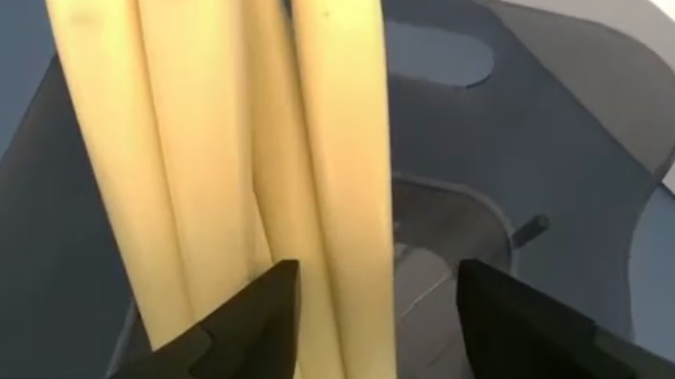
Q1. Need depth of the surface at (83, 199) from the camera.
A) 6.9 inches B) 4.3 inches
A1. A)

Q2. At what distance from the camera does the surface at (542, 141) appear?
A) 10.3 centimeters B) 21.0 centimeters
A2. B)

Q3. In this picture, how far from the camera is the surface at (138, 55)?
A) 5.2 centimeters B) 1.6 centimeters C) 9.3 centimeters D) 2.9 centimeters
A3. C)

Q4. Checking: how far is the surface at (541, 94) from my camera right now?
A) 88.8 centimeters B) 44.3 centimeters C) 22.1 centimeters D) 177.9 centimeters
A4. C)

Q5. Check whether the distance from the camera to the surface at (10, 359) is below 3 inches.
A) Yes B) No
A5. B)

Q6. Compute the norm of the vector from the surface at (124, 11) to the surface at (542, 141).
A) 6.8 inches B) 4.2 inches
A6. A)

